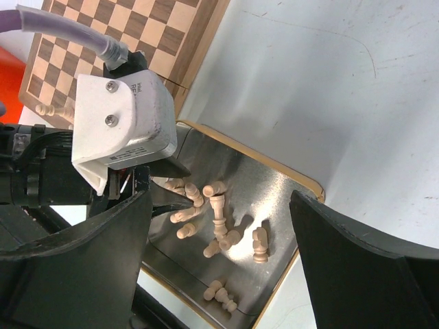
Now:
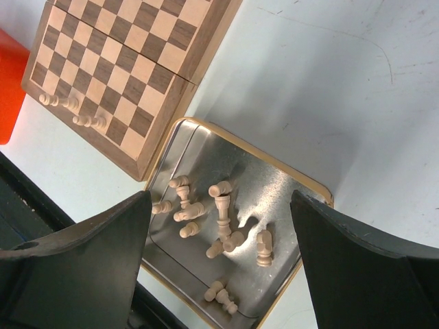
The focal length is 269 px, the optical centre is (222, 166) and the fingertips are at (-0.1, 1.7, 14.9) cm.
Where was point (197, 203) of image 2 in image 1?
[192, 204]
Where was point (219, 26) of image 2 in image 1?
[206, 30]
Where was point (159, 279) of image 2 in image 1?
[159, 281]
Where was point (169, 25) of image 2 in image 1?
[158, 32]
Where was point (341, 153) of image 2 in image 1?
[330, 148]
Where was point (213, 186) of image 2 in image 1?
[207, 187]
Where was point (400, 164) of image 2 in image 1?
[389, 156]
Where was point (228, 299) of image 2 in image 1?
[227, 297]
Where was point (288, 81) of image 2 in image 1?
[276, 80]
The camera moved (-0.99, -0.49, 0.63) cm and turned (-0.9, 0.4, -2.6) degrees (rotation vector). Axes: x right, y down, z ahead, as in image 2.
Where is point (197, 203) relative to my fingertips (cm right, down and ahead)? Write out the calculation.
Same point in image 1: (192, 204)
Lens distortion: small
Without the rotation = (192, 204) rotated by (0.9, -0.4, 2.6) degrees = (189, 198)
Parallax in x = 189 - 197 = -8 px, too small to triangulate
Depth by eye: about 33.0 cm
Right of the camera = (x - centre x) * depth / focal length = (197 - 222) * 33.0 / 269 = -3.1 cm
Down from the camera = (y - centre y) * depth / focal length = (203 - 166) * 33.0 / 269 = 4.5 cm
From the fingertips = (right, down, depth) - fingertips = (-3.1, 4.5, 33.0) - (-0.1, 1.7, 14.9) = (-3.0, 2.8, 18.1) cm
Between the fingers? no
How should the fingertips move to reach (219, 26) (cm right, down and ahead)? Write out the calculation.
Same point in image 1: (206, 30)
Lens distortion: small
Without the rotation = (206, 30) rotated by (0.9, -0.4, 2.6) degrees = (210, 24)
Parallax in x = 210 - 219 = -9 px, too small to triangulate
Depth by eye: about 29.9 cm
Right of the camera: about -0.4 cm
Down from the camera: about -15.7 cm
From the fingertips = (right, down, depth) - fingertips = (-0.4, -15.7, 29.9) - (-0.1, 1.7, 14.9) = (-0.3, -17.4, 15.0) cm
Between the fingers? no
